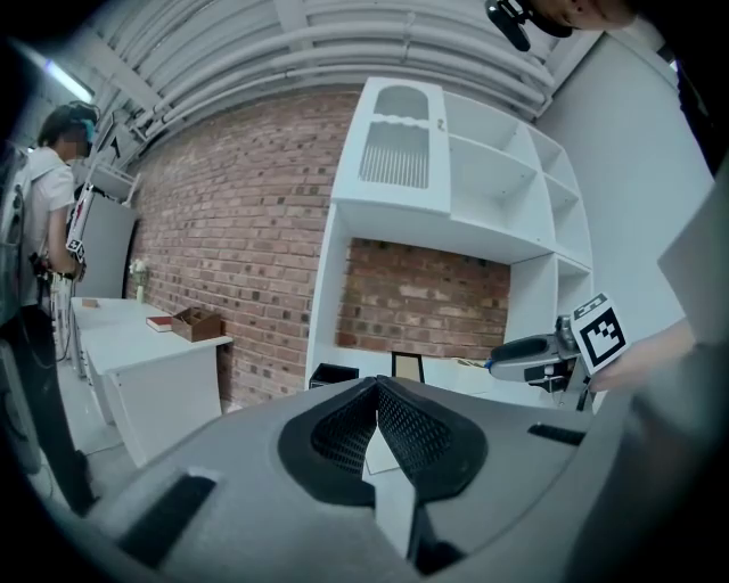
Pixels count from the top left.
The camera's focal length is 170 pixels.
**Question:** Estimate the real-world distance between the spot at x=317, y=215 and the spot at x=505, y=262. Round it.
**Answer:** About 0.83m, straight-line.

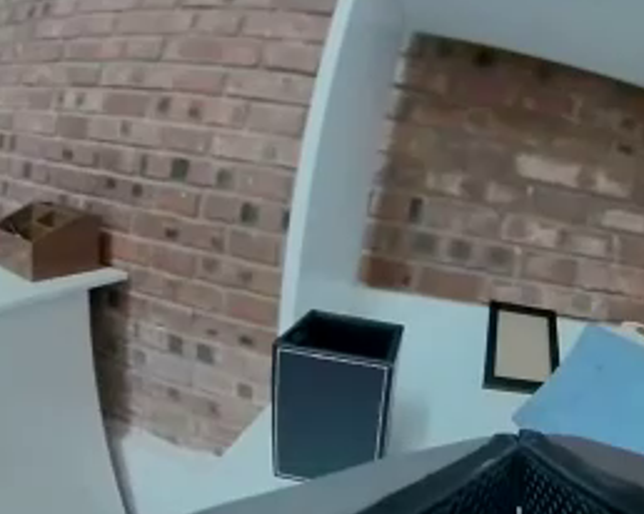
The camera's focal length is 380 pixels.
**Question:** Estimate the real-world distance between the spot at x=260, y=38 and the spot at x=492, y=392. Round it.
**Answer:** About 0.73m, straight-line.

